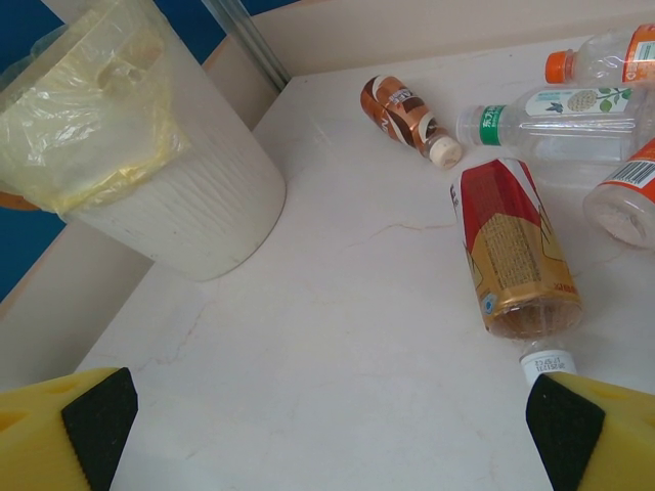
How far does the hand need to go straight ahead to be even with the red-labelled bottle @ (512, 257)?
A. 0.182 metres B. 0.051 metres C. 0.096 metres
A
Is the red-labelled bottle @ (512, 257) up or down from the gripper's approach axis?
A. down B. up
A
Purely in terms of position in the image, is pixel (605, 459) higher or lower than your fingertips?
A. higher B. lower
B
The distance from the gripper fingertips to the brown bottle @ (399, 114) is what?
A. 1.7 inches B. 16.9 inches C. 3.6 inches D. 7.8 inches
B
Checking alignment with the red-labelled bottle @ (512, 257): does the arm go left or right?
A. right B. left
A
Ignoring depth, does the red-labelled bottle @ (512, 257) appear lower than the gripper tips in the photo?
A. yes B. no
B
